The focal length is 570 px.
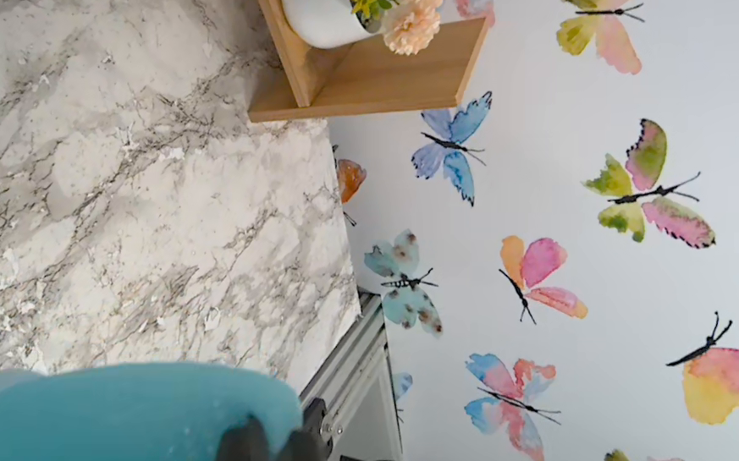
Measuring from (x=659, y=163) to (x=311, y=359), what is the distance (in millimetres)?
443

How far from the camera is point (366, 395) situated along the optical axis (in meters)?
0.870

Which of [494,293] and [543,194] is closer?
[543,194]

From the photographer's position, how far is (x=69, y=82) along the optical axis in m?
0.379

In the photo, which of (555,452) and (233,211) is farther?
(555,452)

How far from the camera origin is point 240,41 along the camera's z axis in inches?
22.39

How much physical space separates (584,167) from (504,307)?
0.696 ft

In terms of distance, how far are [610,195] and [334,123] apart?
349 mm

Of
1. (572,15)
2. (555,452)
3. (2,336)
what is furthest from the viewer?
(555,452)

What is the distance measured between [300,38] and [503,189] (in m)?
0.348

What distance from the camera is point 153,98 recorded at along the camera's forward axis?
45.9 centimetres

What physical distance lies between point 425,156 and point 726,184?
316mm

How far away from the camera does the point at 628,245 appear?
735mm

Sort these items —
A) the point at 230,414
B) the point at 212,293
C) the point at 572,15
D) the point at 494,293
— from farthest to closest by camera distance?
the point at 494,293
the point at 572,15
the point at 212,293
the point at 230,414

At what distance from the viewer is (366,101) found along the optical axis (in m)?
0.532

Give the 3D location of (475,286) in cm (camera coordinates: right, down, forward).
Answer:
(13.3, 6.3, 83.4)

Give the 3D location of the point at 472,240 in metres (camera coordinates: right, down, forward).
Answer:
(0.128, 0.006, 0.808)

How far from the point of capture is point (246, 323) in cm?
59.9

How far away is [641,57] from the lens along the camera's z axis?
64.8 cm

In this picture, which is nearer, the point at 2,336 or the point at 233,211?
the point at 2,336

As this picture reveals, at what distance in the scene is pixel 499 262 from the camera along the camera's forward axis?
2.647ft

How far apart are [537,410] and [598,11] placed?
500mm

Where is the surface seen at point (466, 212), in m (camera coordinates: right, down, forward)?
(0.121, -0.028, 0.797)
